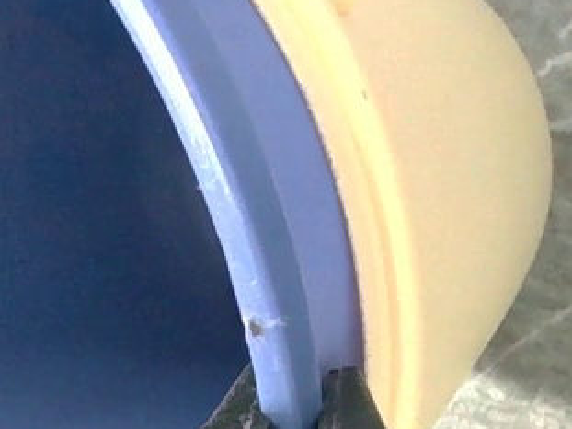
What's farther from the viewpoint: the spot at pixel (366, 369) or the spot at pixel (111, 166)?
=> spot at pixel (111, 166)
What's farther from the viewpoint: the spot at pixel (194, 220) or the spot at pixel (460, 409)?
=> spot at pixel (460, 409)
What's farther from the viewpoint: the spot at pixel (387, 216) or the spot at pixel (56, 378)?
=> spot at pixel (56, 378)
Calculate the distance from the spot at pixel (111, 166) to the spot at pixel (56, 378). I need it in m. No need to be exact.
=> 0.08
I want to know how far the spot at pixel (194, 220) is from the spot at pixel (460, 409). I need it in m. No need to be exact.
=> 0.20
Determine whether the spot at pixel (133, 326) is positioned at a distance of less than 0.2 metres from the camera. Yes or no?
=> No
